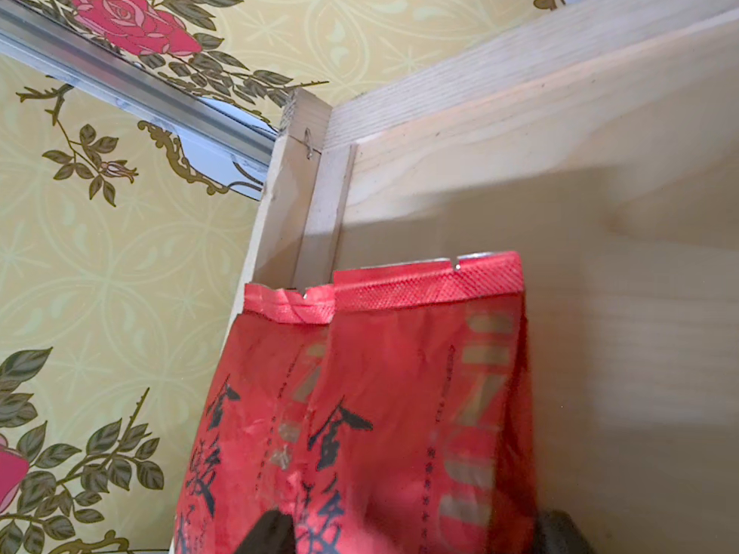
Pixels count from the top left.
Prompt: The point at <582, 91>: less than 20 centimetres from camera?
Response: Yes.

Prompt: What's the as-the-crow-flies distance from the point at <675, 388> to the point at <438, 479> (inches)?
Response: Approx. 1.8 inches.

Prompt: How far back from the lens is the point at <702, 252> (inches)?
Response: Approx. 3.5 inches.

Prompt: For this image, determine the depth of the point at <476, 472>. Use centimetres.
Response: Approx. 9.0 centimetres.

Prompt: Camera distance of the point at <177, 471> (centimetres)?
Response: Approx. 67.9 centimetres.

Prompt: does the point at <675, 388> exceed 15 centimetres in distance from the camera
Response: No.

